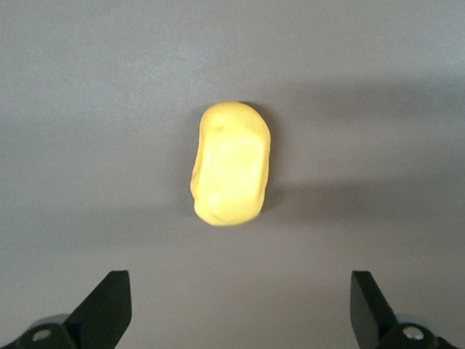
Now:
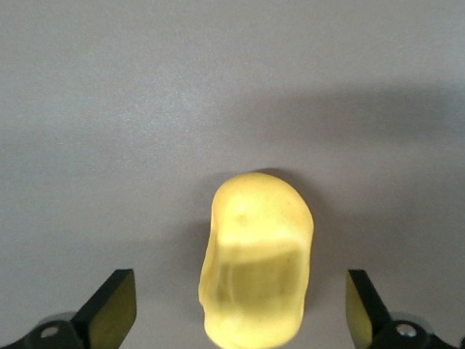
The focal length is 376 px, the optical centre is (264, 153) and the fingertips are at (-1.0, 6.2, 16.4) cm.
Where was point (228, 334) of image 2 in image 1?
[209, 208]
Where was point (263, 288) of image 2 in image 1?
[234, 175]
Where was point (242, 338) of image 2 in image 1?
[220, 212]
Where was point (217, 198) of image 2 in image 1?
[203, 117]
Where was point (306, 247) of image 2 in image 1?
[264, 149]
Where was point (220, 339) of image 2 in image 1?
[205, 214]
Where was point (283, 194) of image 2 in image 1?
[248, 113]
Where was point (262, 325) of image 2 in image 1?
[233, 200]
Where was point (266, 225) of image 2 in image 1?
[235, 133]
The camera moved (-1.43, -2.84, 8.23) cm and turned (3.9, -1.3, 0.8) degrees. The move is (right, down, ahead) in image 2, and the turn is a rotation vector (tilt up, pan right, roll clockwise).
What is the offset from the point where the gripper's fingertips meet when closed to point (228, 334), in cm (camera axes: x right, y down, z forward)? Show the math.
In image 1: (209, 208)
Lens distortion: small
With the camera's turn undone = (209, 208) rotated by (-3.9, 1.3, -0.8) degrees = (218, 235)
Shift in y = 235 - 334 = -99 px
Pixels from centre = 235 - 153 = 82 px
Depth = (focal length * move down - pixels from centre * move ahead) / shift = (376 * (-2.84) - 82 * 8.23) / (-99) = (-1067.84 - 674.86) / (-99) = -1742.7 / (-99) = 17.6 cm
Right of the camera = (x - centre x) * depth / focal length = (228 - 264) * 17.6 / 376 = -1.7 cm
Down from the camera = (y - centre y) * depth / focal length = (334 - 153) * 17.6 / 376 = 8.5 cm
Offset = (right, down, depth) - fingertips = (-1.7, 8.5, 17.6) - (-1.0, 6.2, 16.4) = (-0.7, 2.3, 1.2) cm
Would the fingertips close on that exact spot? no
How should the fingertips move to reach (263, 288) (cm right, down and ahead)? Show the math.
In image 1: (234, 175)
Lens distortion: small
With the camera's turn undone = (234, 175) rotated by (-3.9, 1.3, -0.8) degrees = (243, 201)
Shift in y = 201 - 288 = -87 px
Pixels from centre = 201 - 153 = 48 px
Depth = (focal length * move down - pixels from centre * move ahead) / shift = (376 * (-2.84) - 48 * 8.23) / (-87) = (-1067.84 - 395.04) / (-87) = -1462.88 / (-87) = 16.8 cm
Right of the camera = (x - centre x) * depth / focal length = (263 - 264) * 16.8 / 376 = 0.0 cm
Down from the camera = (y - centre y) * depth / focal length = (288 - 153) * 16.8 / 376 = 6.0 cm
Offset = (right, down, depth) - fingertips = (0.0, 6.0, 16.8) - (-1.0, 6.2, 16.4) = (1.0, -0.2, 0.4) cm
Would the fingertips close on that exact spot? yes
